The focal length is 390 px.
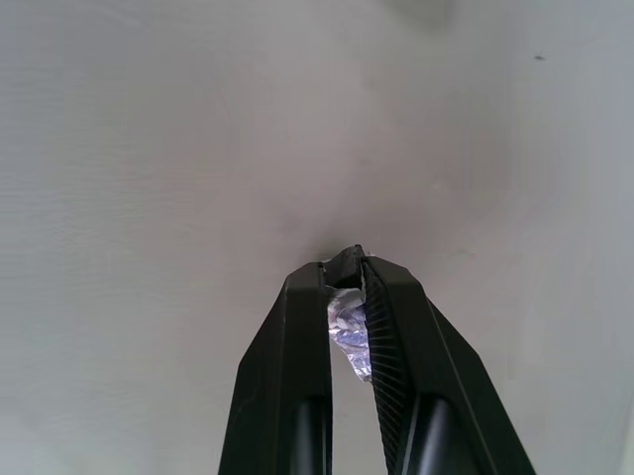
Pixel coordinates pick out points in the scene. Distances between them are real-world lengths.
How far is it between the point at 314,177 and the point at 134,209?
0.04 metres

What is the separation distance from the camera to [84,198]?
85 millimetres

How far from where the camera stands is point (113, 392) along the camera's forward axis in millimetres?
98

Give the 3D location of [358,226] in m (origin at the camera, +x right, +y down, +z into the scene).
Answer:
(0.012, -0.003, 0.106)

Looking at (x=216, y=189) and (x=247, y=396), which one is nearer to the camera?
(x=247, y=396)

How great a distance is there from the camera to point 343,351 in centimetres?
10.3

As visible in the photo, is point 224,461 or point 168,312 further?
point 168,312

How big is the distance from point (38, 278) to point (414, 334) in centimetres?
8.3

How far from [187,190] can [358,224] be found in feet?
0.15

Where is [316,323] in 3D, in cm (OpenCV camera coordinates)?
(0.1, 1.5, 6.8)

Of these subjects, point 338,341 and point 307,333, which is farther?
point 338,341

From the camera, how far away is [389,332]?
0.226ft

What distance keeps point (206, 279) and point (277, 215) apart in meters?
0.02

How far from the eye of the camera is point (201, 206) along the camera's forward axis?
0.304 feet

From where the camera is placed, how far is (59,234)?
0.284 ft

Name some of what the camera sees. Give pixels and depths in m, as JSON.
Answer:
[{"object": "small crumpled silvery scrap", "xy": [349, 332], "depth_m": 0.096}]

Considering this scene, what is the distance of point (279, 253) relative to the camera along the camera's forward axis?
101 millimetres

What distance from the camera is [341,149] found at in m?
0.10
